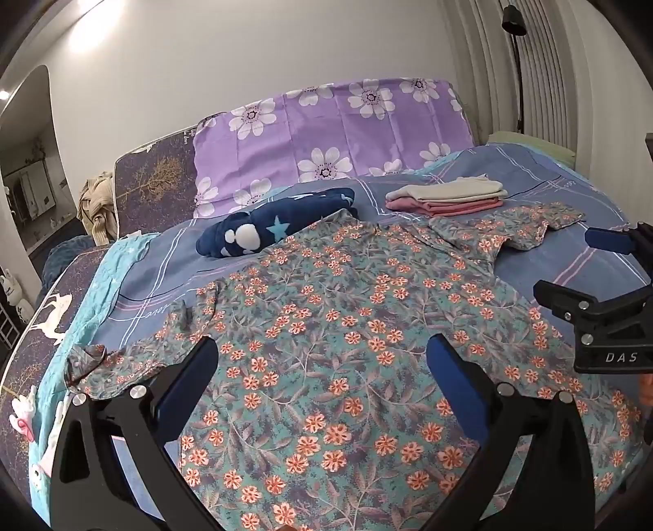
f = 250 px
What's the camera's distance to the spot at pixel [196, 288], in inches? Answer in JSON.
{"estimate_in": 16.8}
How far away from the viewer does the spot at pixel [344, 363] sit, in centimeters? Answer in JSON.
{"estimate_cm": 23.3}
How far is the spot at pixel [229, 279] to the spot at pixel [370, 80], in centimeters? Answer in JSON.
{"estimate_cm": 120.5}
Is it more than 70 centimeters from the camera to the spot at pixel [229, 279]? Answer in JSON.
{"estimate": false}
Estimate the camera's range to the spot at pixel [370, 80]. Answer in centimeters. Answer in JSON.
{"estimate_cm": 100.9}
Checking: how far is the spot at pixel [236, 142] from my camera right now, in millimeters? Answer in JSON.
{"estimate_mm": 1011}
